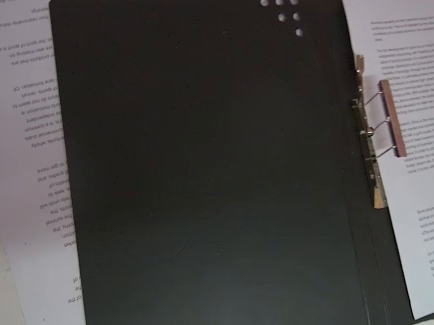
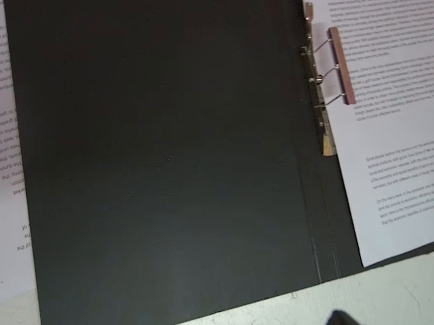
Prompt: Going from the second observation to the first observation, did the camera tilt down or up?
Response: up

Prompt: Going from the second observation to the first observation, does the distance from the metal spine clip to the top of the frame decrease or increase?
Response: increase

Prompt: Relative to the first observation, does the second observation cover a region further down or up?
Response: down

